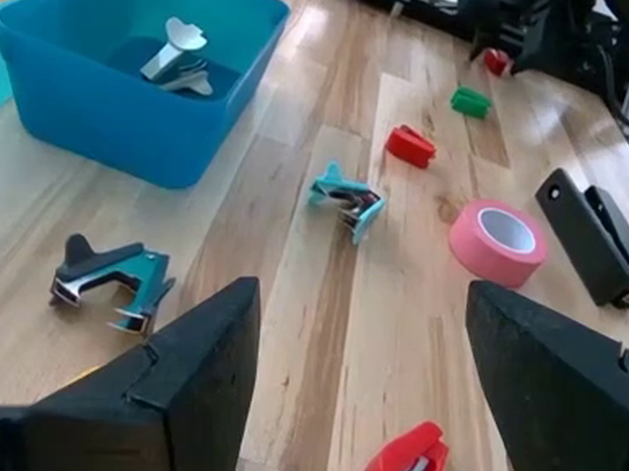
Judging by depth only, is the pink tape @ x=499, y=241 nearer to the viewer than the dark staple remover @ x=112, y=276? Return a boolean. False
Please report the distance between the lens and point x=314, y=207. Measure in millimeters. 347 mm.
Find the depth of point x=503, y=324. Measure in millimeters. 90 mm.
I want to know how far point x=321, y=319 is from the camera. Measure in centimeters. 28.1 cm.
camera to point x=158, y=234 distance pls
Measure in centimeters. 28.6 cm.
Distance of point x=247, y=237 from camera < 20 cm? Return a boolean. False
